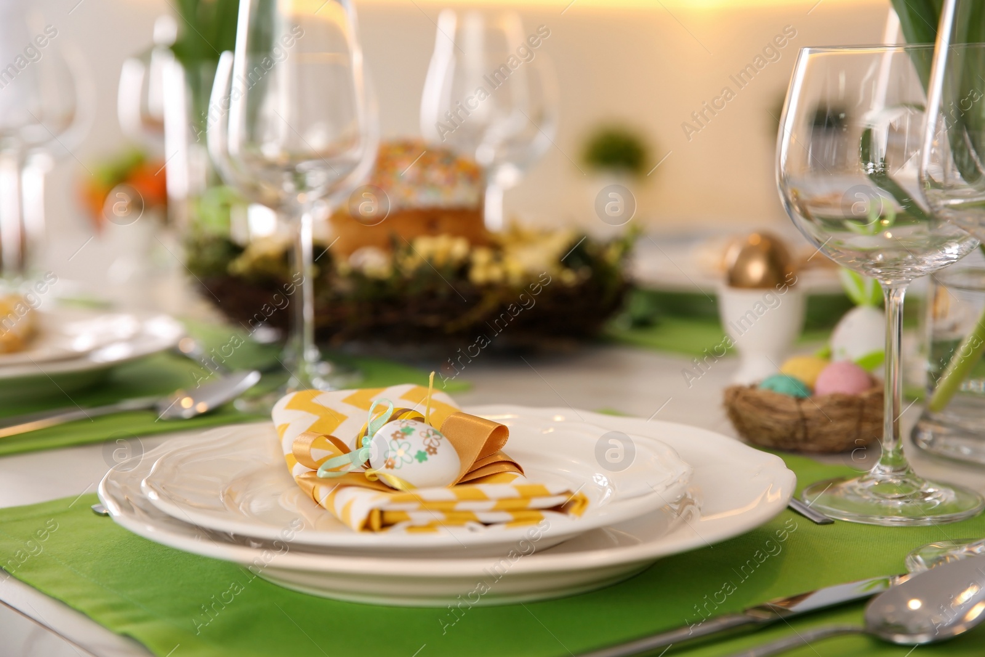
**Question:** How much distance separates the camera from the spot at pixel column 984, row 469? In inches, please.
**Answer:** It's about 27 inches away.

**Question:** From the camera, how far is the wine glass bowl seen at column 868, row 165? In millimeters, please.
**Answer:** Looks like 584 millimeters.

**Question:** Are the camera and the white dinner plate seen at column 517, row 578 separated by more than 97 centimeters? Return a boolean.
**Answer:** False

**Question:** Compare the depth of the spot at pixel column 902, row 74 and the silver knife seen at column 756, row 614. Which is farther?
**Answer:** The spot at pixel column 902, row 74 is deeper.

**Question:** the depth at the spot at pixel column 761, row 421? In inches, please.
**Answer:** Its depth is about 28 inches.

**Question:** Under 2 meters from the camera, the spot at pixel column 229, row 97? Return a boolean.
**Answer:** True

